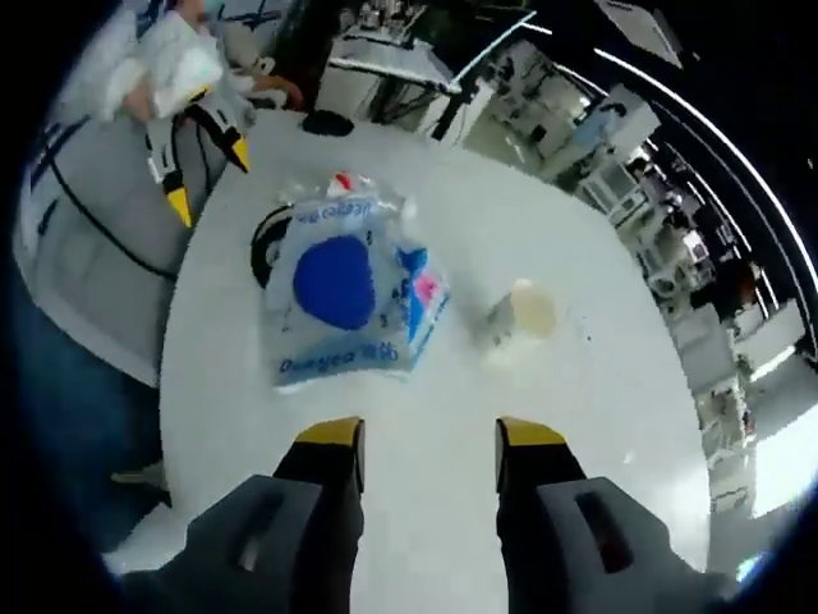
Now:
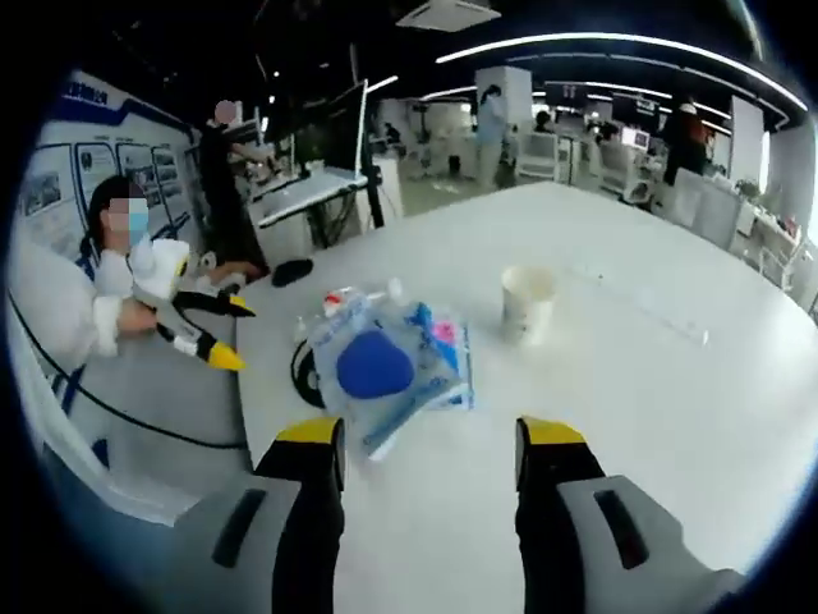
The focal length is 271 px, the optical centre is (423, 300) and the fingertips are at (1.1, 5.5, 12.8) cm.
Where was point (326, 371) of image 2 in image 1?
[289, 254]
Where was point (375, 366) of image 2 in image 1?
[337, 283]
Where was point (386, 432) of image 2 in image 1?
[308, 371]
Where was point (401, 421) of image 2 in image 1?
[329, 370]
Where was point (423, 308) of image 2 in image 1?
[422, 254]
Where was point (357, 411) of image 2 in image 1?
[294, 320]
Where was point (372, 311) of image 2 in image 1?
[373, 219]
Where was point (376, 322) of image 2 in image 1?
[368, 235]
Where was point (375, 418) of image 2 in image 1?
[306, 344]
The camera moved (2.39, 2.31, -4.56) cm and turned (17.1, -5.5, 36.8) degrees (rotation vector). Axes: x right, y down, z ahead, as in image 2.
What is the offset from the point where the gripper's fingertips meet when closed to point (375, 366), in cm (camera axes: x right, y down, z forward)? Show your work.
Same point in image 1: (337, 283)
Lens distortion: small
Without the rotation = (337, 283) rotated by (-17.1, 5.5, -36.8) degrees = (392, 408)
Disparity in y = 408 − 366 = 42 px
Pixels from centre = 408 − 300 = 108 px
Depth = (focal length × move down − pixels from centre × move ahead) ÷ disparity = (271 × 2.31 − 108 × (-4.56)) ÷ 42 = (626.01 − (-492.48)) ÷ 42 = 1118.49 ÷ 42 = 26.6 cm
Right of the camera ≈ -5.0 cm
Down from the camera ≈ 6.8 cm
Offset = (right, down, depth) − fingertips = (-5.0, 6.8, 26.6) − (1.1, 5.5, 12.8) = (-6.1, 1.3, 13.8) cm
Between the fingers? no
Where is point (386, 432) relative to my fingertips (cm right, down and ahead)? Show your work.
Same point in image 1: (308, 371)
Lens distortion: small
Without the rotation = (308, 371) rotated by (-17.1, 5.5, -36.8) degrees = (421, 517)
Disparity in y = 517 − 432 = 85 px
Pixels from centre = 517 − 300 = 217 px
Depth = (focal length × move down − pixels from centre × move ahead) ÷ disparity = (271 × 2.31 − 217 × (-4.56)) ÷ 85 = (626.01 − (-989.52)) ÷ 85 = 1615.53 ÷ 85 = 19.0 cm
Right of the camera ≈ -2.9 cm
Down from the camera ≈ 10.2 cm
Offset = (right, down, depth) − fingertips = (-2.9, 10.2, 19.0) − (1.1, 5.5, 12.8) = (-4.0, 4.7, 6.2) cm
Between the fingers? no
